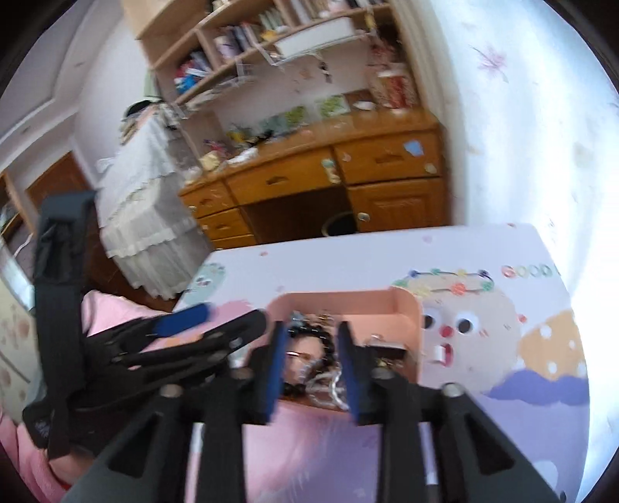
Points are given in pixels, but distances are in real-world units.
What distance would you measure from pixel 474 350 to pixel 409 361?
7.4 cm

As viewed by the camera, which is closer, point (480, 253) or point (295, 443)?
point (295, 443)

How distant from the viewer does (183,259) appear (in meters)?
1.23

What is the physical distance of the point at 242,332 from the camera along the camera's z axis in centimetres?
13.8

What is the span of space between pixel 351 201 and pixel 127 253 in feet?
5.68

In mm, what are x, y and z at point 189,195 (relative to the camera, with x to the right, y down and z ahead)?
(-598, -352, 1023)

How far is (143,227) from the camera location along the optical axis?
118.5cm

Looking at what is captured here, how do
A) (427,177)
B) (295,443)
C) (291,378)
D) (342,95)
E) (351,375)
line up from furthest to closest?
(342,95)
(427,177)
(291,378)
(295,443)
(351,375)

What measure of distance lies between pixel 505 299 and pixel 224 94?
1216 millimetres

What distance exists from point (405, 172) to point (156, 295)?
210.1cm

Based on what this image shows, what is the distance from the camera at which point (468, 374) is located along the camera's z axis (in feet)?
0.57

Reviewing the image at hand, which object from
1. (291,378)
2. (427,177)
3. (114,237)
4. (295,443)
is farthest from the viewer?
(114,237)

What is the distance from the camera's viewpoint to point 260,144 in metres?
1.03

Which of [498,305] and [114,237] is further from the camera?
[114,237]

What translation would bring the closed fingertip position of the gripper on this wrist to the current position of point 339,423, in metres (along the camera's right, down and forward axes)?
(0.027, 0.114, 0.062)

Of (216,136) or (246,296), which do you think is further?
(216,136)

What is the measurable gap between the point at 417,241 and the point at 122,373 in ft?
1.18

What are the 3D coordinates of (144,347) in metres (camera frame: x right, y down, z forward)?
(-0.123, 0.060, 0.137)

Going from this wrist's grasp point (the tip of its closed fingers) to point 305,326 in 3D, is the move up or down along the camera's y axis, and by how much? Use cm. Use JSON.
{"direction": "down", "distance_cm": 3.5}

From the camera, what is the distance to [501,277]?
0.22 m

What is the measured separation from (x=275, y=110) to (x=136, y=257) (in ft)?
4.73

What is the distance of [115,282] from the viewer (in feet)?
7.89

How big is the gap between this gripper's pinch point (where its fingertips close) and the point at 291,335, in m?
0.16

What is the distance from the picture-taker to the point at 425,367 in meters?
0.20

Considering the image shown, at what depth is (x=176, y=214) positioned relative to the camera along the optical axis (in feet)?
3.75

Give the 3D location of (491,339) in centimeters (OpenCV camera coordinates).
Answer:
(18.8, 7.6, 18.5)

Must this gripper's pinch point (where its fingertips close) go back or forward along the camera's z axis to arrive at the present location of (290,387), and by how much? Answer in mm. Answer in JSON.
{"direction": "forward", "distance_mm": 86}
